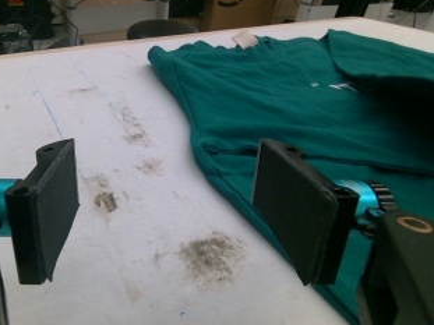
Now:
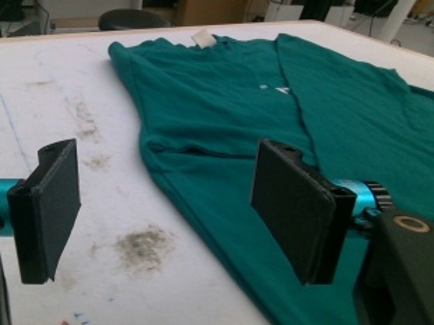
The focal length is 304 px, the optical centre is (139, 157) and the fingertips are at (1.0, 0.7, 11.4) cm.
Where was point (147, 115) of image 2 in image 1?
[196, 116]
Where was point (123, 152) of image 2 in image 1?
[175, 156]
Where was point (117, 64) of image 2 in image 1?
[159, 68]
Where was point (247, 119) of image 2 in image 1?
[305, 117]
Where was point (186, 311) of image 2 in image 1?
out of view
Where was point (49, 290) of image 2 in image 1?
[114, 302]
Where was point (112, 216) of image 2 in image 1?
[172, 222]
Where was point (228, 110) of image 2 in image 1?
[282, 109]
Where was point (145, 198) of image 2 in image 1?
[205, 203]
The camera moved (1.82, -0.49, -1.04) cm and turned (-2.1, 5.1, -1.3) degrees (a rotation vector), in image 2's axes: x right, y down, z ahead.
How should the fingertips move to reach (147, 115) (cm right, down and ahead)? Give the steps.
In image 1: (196, 116)
Lens distortion: small
Corrected for the turn = (196, 116) rotated by (2.1, -5.1, 1.3) degrees = (170, 106)
Shift in x = 170 - 147 = 23 px
Pixels from centre = 170 - 139 = 31 px
Depth = (focal length * move right - pixels from centre * move ahead) / shift = (304 * 1.82 - 31 * (-1.04)) / 23 = (553.28 - (-32.24)) / 23 = 585.52 / 23 = 25.5 cm
Right of the camera = (x - centre x) * depth / focal length = (147 - 139) * 25.5 / 304 = 0.7 cm
Down from the camera = (y - centre y) * depth / focal length = (115 - 157) * 25.5 / 304 = -3.5 cm
Offset = (right, down, depth) - fingertips = (0.7, -3.5, 25.5) - (1.0, 0.7, 11.4) = (-0.3, -4.2, 14.1) cm
Would closing now pinch that exact spot? no
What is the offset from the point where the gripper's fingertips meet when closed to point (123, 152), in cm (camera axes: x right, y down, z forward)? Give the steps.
In image 1: (175, 156)
Lens distortion: small
Corrected for the turn = (175, 156) rotated by (2.1, -5.1, 1.3) degrees = (148, 145)
Shift in x = 148 - 123 = 25 px
Pixels from centre = 148 - 139 = 9 px
Depth = (focal length * move right - pixels from centre * move ahead) / shift = (304 * 1.82 - 9 * (-1.04)) / 25 = (553.28 - (-9.36)) / 25 = 562.64 / 25 = 22.5 cm
Right of the camera = (x - centre x) * depth / focal length = (123 - 139) * 22.5 / 304 = -1.2 cm
Down from the camera = (y - centre y) * depth / focal length = (152 - 157) * 22.5 / 304 = -0.4 cm
Offset = (right, down, depth) - fingertips = (-1.2, -0.4, 22.5) - (1.0, 0.7, 11.4) = (-2.2, -1.1, 11.1) cm
Would closing now pinch that exact spot? no
